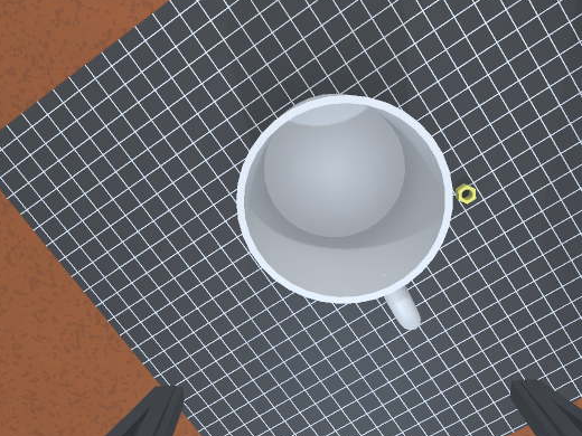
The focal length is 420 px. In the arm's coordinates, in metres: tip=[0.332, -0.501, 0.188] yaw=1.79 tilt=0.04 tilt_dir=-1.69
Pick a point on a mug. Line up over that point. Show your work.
Mug: pixel (346, 201)
Going straight down, the gripper lands at: (325, 211)
Offset right in the picture ≈ 0.012 m
Offset up in the picture ≈ 0.005 m
Picture right, in the arm's axes = (cos(yaw), sin(yaw)) = (cos(1.79), sin(1.79)) = (-0.217, 0.976)
Picture up, in the arm's axes = (-sin(yaw), cos(yaw)) = (-0.976, -0.217)
Move = offset right * picture right + offset up * picture up = 0.012 * (-0.217, 0.976) + 0.005 * (-0.976, -0.217) = (-0.007, 0.011) m
Target = tip + move = (0.332, -0.501) + (-0.007, 0.011) = (0.325, -0.490) m
Distance to move = sqrt((-0.007)^2 + 0.011^2) = 0.013 m
Lined up to begin with (within 0.02 m)? 0.013 < 0.02, so yes
